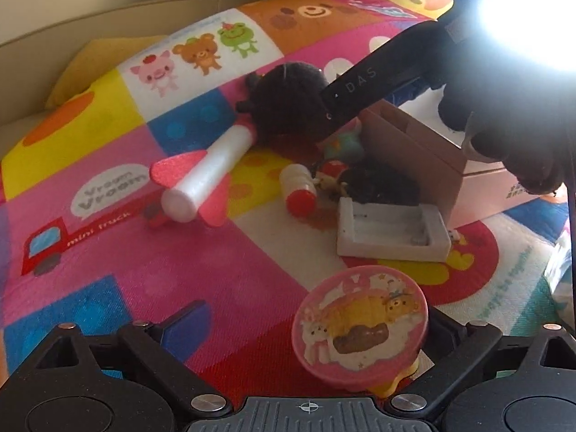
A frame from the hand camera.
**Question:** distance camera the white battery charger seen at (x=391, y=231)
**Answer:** 228 millimeters.

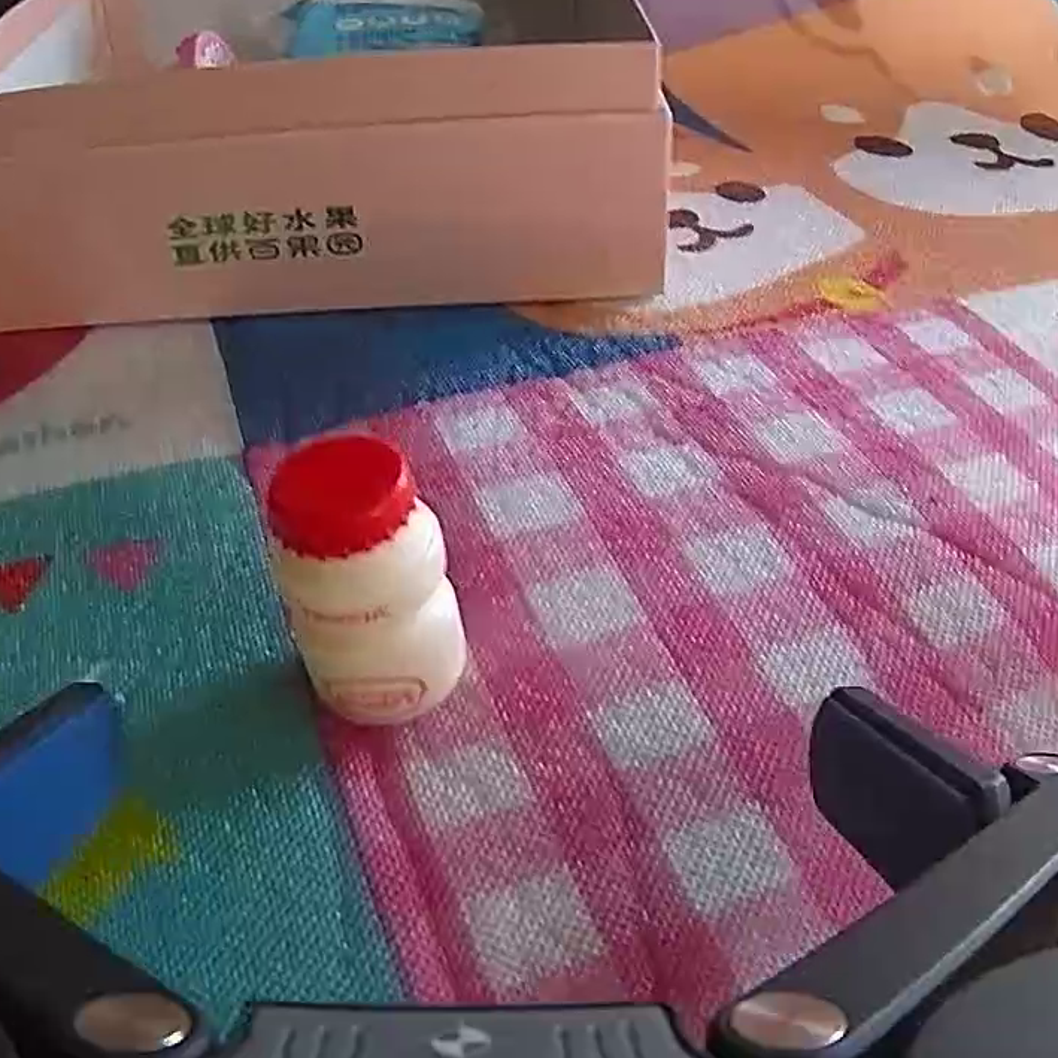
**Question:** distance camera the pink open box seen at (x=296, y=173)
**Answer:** 262 millimeters.

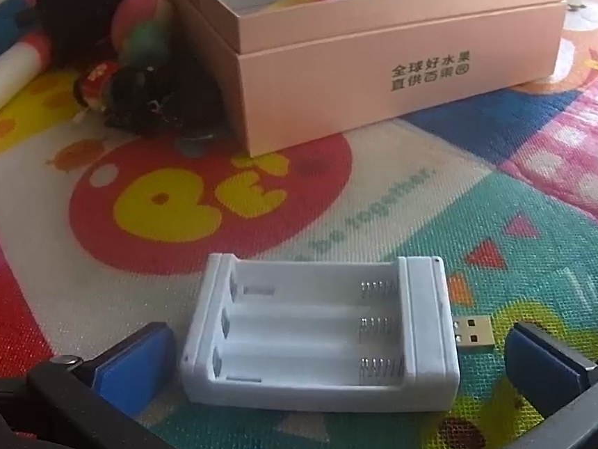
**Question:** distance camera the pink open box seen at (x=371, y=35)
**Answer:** 225 millimeters.

